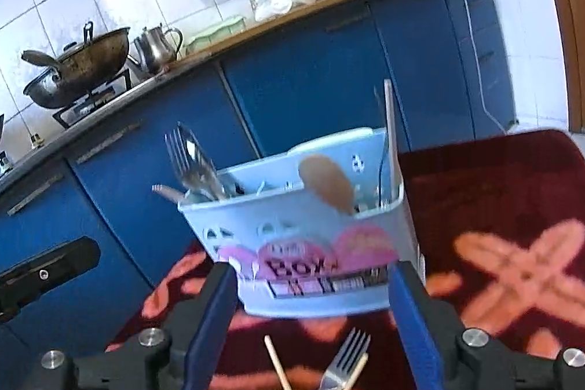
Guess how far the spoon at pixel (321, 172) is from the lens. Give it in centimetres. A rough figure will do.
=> 22 centimetres
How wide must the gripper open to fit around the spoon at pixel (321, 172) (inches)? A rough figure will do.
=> 1 inch
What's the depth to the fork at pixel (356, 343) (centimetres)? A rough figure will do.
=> 27 centimetres
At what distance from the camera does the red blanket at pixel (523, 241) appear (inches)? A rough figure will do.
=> 12 inches
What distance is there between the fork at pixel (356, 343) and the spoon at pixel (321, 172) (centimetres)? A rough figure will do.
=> 15 centimetres
